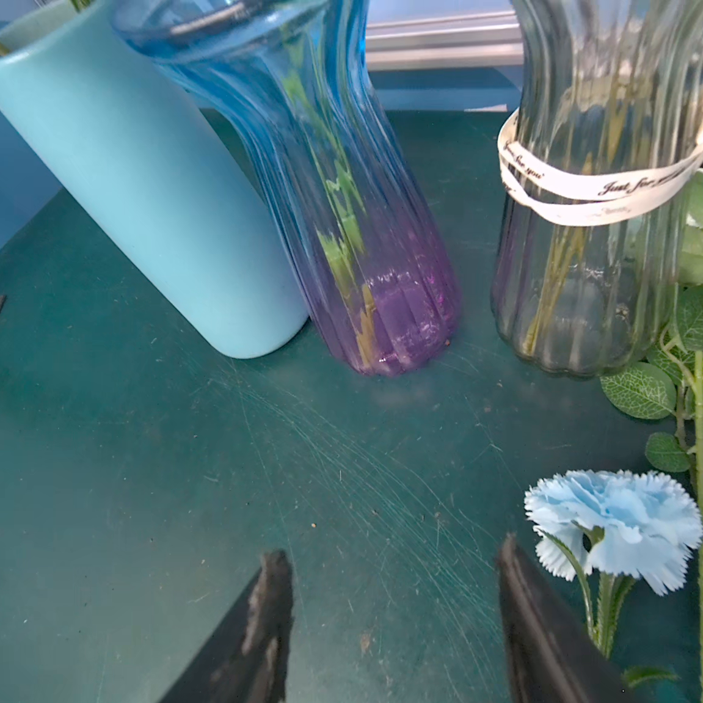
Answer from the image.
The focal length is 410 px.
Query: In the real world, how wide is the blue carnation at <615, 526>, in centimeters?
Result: 4.2 centimeters
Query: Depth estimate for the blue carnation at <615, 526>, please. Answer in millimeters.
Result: 177 millimeters
